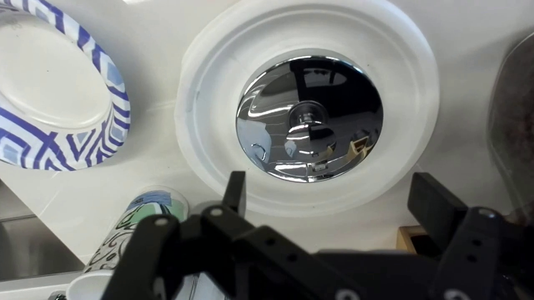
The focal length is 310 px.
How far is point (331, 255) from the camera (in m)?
0.10
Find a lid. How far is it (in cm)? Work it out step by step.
Pixel: (308, 146)
Endpoints: (235, 119), (383, 119)
Size in the image = 383 - 235 = 148 px
True size ≈ 13.0 cm
Distance from the camera = focal length · true size / size in the image = 310 · 13.0 / 148 = 27.2 cm
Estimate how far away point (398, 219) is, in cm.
36.1
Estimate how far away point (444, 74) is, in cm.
25.6
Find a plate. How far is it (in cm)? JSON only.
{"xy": [204, 104], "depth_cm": 26.8}
